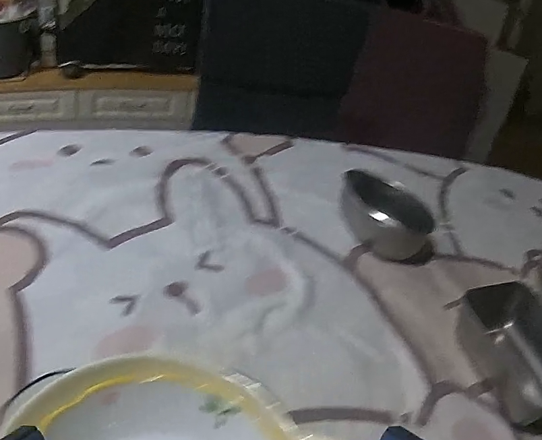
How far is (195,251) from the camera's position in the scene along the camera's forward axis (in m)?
0.470

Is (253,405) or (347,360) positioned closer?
(253,405)

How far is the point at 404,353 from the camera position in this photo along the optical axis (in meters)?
0.418

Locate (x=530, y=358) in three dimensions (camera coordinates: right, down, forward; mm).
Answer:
(264, 125, 444)

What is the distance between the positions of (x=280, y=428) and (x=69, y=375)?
0.127 m

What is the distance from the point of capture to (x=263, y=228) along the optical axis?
0.520m

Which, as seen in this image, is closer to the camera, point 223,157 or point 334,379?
point 334,379

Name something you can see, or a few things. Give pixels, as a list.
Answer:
- rectangular steel tin (522,355)
- round steel bowl (387,213)

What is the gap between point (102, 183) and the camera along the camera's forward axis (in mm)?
534

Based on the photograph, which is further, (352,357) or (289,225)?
(289,225)

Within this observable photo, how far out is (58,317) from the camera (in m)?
0.375

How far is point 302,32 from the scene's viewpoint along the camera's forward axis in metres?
1.188

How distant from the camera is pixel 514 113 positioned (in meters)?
2.873

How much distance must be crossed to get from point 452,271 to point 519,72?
228.9cm

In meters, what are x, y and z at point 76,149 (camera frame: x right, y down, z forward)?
(-0.233, -0.092, 0.581)

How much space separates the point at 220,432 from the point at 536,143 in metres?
2.990

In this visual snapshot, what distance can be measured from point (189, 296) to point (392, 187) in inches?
10.67

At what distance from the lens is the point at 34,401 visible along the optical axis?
0.248 meters
